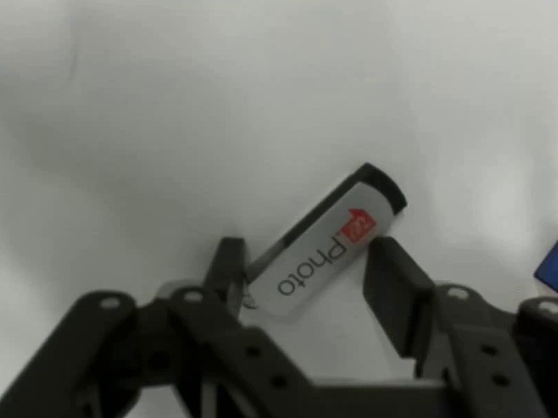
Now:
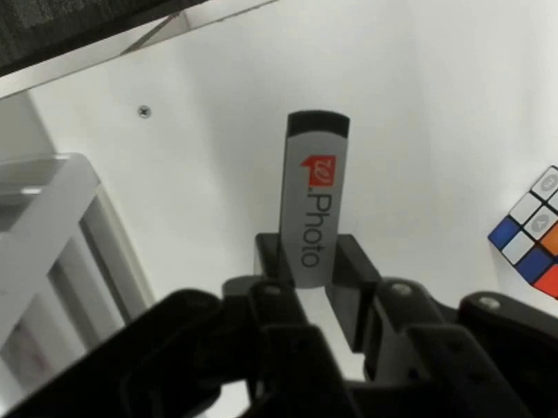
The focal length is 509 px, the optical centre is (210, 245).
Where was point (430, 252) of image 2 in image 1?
hidden
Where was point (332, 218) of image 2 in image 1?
moved
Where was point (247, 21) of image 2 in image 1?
out of view
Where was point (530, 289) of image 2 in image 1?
out of view
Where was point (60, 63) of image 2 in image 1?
out of view
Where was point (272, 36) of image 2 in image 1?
out of view
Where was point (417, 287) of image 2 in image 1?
on the gripper
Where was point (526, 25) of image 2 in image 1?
out of view
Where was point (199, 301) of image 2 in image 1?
on the gripper
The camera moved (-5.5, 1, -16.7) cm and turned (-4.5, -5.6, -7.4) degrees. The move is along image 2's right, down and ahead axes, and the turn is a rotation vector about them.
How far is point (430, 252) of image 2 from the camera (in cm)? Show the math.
Match in image 1: hidden, so can't triangulate
Depth ~ 34.1 cm
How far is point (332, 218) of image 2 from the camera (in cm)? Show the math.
Match in image 1: it moved, so can't triangulate
Depth ~ 15.8 cm
